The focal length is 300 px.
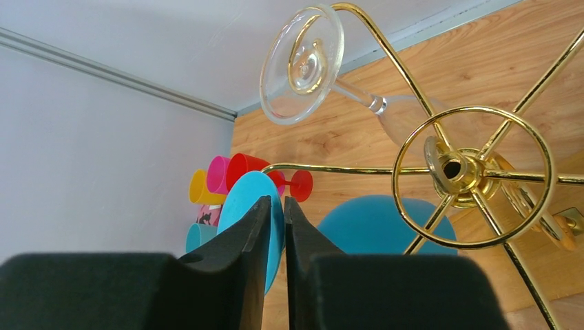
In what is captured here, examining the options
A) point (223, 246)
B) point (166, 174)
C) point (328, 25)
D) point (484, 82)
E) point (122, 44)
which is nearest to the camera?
point (223, 246)

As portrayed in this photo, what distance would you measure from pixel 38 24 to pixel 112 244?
21.11 inches

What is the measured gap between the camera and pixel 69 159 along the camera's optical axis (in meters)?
0.732

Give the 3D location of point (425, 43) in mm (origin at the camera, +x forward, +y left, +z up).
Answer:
(496, -229, 202)

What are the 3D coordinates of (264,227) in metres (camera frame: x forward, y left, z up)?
(0.111, 0.009, -0.024)

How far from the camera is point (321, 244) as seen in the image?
86 mm

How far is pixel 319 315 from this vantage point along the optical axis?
31 mm

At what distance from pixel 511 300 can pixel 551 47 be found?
31.0 cm

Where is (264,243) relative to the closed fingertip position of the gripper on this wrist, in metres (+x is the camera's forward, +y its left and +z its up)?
(-0.037, 0.003, -0.011)

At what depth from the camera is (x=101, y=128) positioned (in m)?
0.781

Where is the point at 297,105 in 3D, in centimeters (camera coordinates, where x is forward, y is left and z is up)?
(16.5, -0.5, 3.2)

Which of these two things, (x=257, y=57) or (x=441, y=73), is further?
(x=257, y=57)

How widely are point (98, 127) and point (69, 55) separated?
185 millimetres

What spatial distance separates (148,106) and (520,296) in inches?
36.01

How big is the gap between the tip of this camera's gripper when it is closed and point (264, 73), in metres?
0.089

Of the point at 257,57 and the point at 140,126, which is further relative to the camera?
the point at 140,126

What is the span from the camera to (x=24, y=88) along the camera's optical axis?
0.686m

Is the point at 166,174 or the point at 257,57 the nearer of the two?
the point at 257,57

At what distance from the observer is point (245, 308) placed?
2.83 inches

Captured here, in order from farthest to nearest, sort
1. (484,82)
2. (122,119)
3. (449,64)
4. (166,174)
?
(166,174) → (122,119) → (449,64) → (484,82)

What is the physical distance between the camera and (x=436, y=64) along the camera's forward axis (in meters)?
0.474

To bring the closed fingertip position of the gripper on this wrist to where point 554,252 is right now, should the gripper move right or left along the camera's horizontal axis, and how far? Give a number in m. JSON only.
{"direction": "right", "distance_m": 0.284}

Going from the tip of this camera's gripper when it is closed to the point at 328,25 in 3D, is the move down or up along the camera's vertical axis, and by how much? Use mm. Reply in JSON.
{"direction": "up", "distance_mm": 93}

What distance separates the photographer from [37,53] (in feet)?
2.285

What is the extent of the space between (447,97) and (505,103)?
79mm

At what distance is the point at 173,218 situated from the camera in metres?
0.884

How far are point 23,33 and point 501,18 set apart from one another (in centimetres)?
93.8
